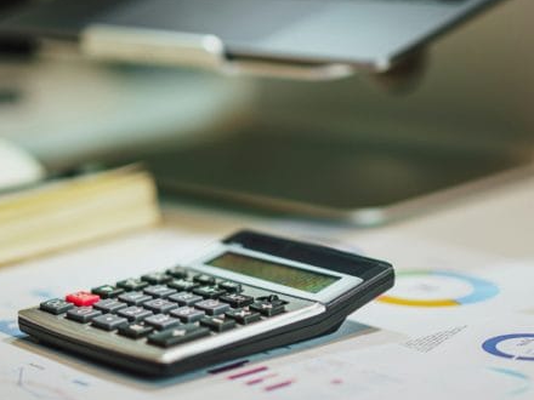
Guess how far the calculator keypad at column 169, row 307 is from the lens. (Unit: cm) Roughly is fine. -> 85 cm
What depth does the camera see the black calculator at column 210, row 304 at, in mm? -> 844 mm
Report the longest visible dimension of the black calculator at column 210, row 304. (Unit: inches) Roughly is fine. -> 7 in
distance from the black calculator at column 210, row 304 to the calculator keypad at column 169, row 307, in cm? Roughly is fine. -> 2 cm
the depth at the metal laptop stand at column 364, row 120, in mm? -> 1269 mm
